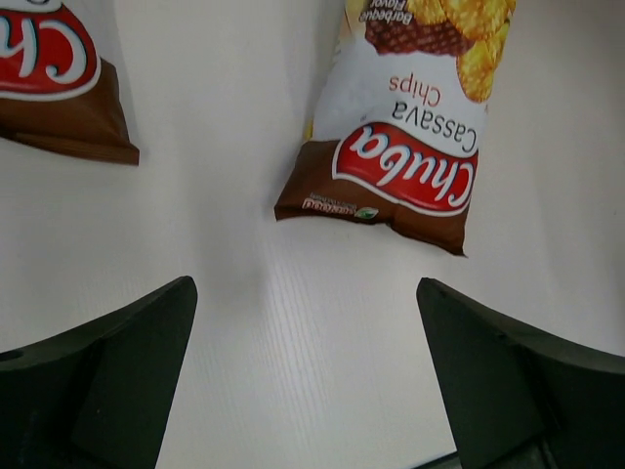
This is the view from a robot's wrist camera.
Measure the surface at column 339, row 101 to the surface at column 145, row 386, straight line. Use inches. ~10.0 in
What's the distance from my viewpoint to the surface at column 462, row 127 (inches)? Roughly 11.6 in.
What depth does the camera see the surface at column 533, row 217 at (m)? Approximately 0.396 m.
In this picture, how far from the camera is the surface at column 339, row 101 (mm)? 299 mm, roughly.
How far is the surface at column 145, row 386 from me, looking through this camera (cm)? Looks like 10.3 cm.
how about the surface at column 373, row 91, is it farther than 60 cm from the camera Nope
